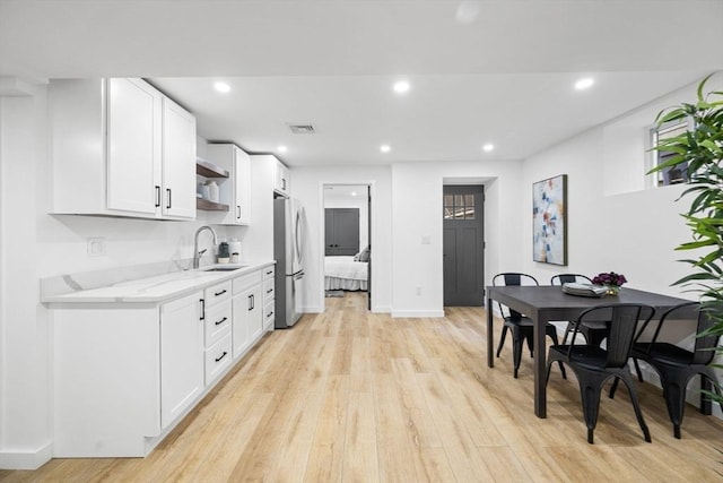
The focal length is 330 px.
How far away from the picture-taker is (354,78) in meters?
2.36

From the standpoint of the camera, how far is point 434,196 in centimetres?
507

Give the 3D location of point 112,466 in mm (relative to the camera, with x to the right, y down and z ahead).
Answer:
(-1396, 1260, 1823)

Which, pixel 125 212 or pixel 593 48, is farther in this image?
pixel 125 212

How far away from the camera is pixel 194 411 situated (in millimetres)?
2383

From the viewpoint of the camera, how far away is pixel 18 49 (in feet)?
5.09

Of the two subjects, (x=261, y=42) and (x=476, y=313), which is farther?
(x=476, y=313)

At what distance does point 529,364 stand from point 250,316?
2882mm

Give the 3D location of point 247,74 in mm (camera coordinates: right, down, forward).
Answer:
(-655, -964, 1876)

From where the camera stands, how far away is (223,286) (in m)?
2.79

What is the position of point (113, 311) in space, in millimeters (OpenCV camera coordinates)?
(-1436, 406, 1885)

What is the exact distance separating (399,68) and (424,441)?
2203mm

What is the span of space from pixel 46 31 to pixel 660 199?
13.6 feet

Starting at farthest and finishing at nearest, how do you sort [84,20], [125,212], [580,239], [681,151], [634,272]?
[580,239], [634,272], [125,212], [84,20], [681,151]

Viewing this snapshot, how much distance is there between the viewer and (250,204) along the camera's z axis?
4.37 metres

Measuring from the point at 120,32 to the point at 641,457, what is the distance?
3.48 metres

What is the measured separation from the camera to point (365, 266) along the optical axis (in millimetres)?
6973

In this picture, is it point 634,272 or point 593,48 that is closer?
point 593,48

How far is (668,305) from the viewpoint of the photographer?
2238 mm

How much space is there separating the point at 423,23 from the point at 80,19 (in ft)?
4.74

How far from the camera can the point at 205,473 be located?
177cm

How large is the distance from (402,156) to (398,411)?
11.3ft

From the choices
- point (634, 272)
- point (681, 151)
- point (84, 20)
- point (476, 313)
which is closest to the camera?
point (681, 151)
